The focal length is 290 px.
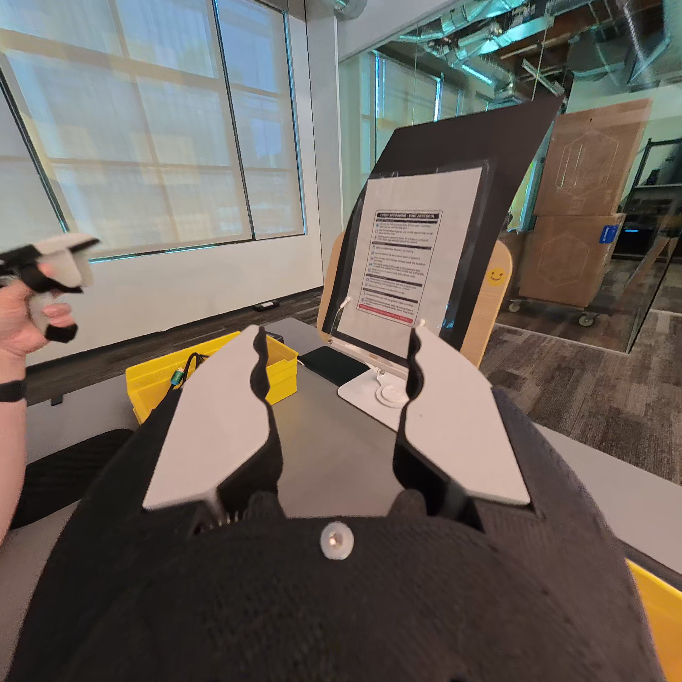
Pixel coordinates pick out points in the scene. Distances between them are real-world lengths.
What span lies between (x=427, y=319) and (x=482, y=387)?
37.1cm

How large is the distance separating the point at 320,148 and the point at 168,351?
9.012 feet

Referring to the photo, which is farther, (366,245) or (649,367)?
(649,367)

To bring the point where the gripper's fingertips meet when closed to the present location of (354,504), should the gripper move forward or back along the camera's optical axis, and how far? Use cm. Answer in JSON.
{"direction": "forward", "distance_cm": 26.6}

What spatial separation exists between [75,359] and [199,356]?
2.542 meters

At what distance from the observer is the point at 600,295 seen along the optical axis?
2950mm

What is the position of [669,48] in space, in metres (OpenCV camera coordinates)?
(4.302, -3.837, 3.748)

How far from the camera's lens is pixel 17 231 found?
2022 millimetres

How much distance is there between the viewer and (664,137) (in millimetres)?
4022

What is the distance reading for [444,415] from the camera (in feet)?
0.263

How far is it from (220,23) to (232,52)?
0.186 m

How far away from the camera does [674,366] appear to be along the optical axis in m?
1.957

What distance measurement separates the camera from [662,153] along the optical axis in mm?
4044

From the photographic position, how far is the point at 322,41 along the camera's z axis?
9.299 ft

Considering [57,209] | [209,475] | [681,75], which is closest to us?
[209,475]

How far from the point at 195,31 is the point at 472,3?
2.494 meters

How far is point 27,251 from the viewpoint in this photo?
1.109 feet

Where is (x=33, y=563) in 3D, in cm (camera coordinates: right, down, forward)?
(-38.3, 27.8, 35.7)

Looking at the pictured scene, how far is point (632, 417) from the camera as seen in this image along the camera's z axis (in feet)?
5.066

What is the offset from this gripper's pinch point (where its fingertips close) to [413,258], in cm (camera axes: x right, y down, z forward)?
(11.8, -12.7, 31.5)

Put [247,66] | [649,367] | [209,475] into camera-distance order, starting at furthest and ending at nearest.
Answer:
[247,66]
[649,367]
[209,475]

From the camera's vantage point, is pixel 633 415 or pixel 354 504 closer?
pixel 354 504

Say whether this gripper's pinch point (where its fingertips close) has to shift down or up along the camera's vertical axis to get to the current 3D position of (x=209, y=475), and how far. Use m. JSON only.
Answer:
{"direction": "down", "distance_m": 0.037}

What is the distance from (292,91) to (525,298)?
3250 millimetres

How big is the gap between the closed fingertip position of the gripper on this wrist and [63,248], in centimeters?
41.9

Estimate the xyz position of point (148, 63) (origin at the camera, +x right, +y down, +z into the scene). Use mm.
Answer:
(-1514, -2183, 2247)
